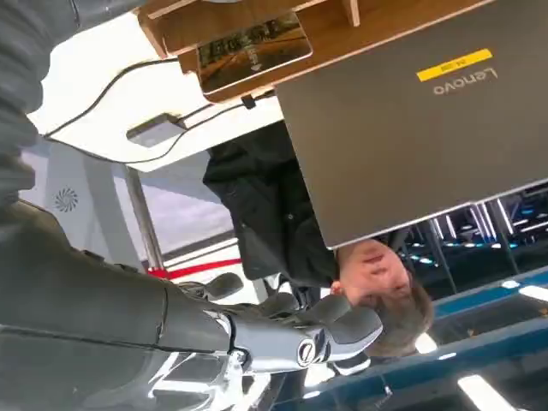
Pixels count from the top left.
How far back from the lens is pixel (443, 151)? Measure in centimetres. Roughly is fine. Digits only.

33

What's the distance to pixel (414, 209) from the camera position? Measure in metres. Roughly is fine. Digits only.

0.32

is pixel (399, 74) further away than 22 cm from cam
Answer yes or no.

Yes

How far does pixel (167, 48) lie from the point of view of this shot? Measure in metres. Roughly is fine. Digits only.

0.20

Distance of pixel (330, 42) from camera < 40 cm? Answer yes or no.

Yes

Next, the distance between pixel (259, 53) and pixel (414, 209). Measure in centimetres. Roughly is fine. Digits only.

20

